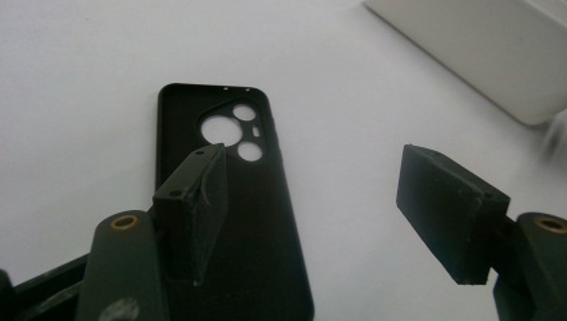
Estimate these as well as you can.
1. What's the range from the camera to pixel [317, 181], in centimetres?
around 20.9 cm
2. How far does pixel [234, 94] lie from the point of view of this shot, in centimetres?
around 22.6 cm
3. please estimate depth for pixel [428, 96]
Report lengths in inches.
around 12.3 in
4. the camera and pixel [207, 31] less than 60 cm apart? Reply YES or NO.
YES
